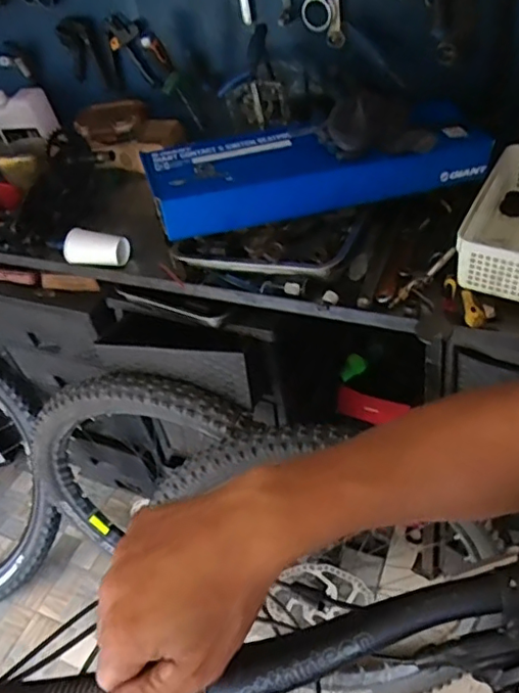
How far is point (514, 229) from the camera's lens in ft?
3.043

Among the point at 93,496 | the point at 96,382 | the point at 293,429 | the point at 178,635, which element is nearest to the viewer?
the point at 178,635

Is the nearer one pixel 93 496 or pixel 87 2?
pixel 87 2

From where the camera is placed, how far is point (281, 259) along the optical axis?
2.764ft

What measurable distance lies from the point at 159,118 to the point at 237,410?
2.148 feet

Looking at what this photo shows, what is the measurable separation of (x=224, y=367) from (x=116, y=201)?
0.445m

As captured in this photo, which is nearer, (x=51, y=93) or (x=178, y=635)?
(x=178, y=635)

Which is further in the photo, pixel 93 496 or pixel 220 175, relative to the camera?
pixel 93 496

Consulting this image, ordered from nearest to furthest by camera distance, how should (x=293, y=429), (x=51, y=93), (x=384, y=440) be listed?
(x=384, y=440) < (x=293, y=429) < (x=51, y=93)

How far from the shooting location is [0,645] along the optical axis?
1.517 m

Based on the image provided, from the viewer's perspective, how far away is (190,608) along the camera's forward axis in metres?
0.315

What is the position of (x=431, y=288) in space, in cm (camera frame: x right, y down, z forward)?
(25.4, -8.5, 85.6)

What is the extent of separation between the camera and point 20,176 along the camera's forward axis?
122.5cm

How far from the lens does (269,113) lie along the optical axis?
1016 millimetres

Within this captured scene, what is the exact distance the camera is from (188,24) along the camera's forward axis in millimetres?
1107

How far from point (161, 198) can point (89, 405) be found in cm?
48.2

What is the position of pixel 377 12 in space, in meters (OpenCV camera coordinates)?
(0.194, -0.548, 0.932)

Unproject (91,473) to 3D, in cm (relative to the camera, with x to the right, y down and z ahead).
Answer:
(-48.3, 36.5, 175.7)

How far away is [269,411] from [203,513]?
32.98 inches

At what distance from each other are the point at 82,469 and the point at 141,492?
0.255 meters

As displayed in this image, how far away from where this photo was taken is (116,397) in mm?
1079

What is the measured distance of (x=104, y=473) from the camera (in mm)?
1674

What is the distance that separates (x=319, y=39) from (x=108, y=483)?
1.302 meters
